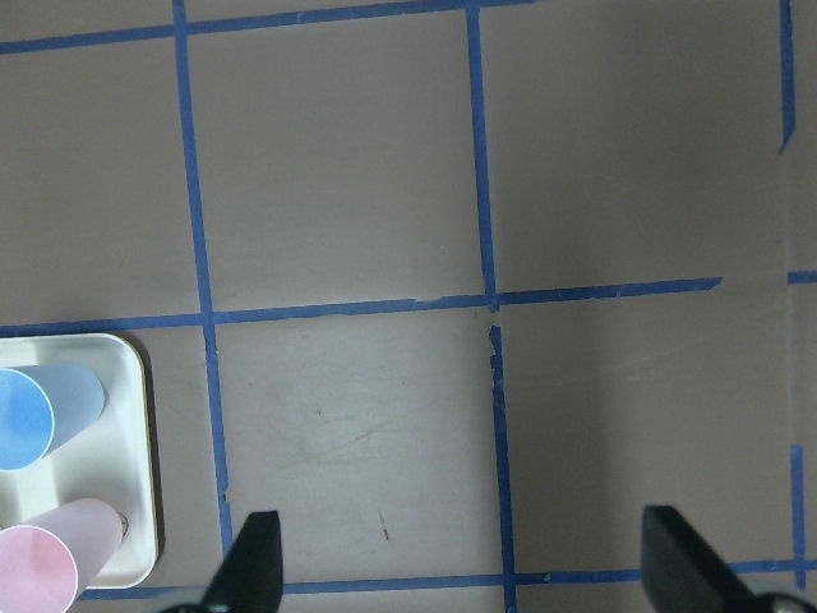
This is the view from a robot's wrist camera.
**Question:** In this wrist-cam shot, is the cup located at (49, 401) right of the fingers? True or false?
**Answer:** False.

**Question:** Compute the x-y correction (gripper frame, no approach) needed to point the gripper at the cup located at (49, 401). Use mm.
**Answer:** Move 279 millimetres to the left and 40 millimetres down.

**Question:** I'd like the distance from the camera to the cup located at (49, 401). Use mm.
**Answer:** That's 430 millimetres.

